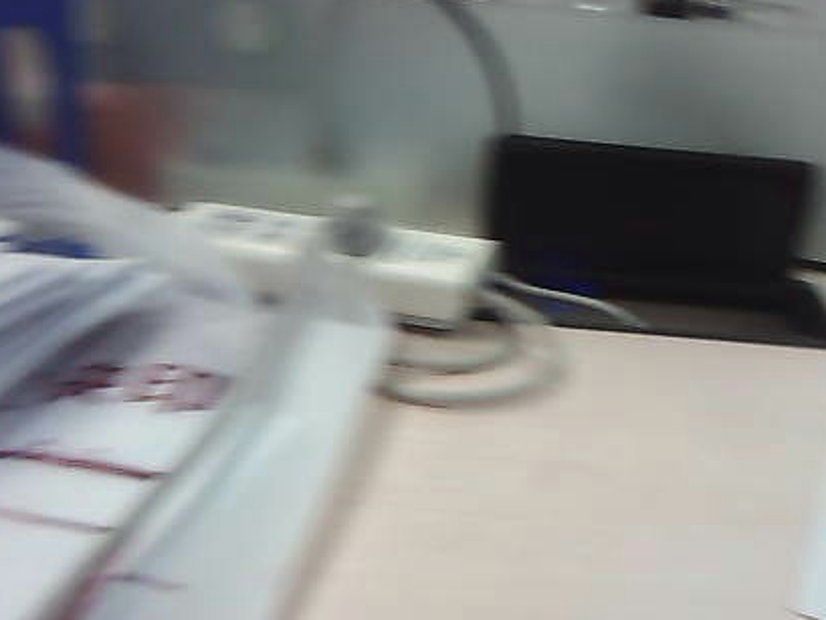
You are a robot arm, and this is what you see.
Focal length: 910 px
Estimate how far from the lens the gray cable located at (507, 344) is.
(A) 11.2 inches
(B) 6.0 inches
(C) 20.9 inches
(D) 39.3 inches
(C) 20.9 inches

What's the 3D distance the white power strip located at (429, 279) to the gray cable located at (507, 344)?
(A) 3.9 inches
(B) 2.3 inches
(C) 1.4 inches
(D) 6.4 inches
(B) 2.3 inches

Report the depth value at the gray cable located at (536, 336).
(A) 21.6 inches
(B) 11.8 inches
(A) 21.6 inches

